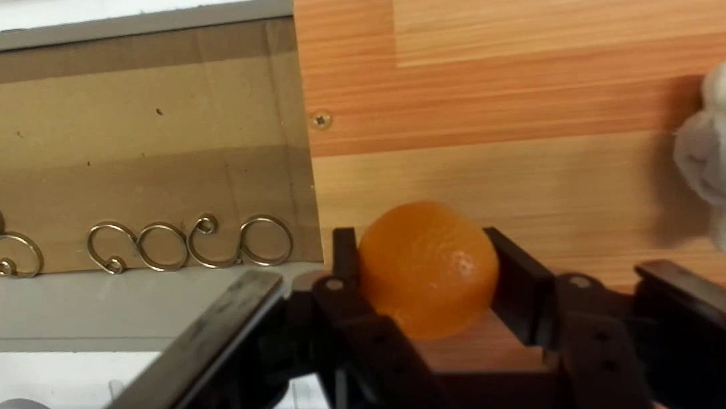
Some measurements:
Prompt: Give a pixel on a butcher-block countertop, and its distance along the optical axis in cm.
Response: (503, 105), 18.1 centimetres

Prompt: What's the camera depth reading for the surface at (247, 184)? (Unit: cm) Leave out the unit.
Response: 29.8

Prompt: Out of the surface at (656, 280) and the surface at (104, 351), which one is the farther away?
Response: surface at (104, 351)

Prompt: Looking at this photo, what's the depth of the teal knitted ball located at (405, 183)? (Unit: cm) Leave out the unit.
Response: teal knitted ball not found

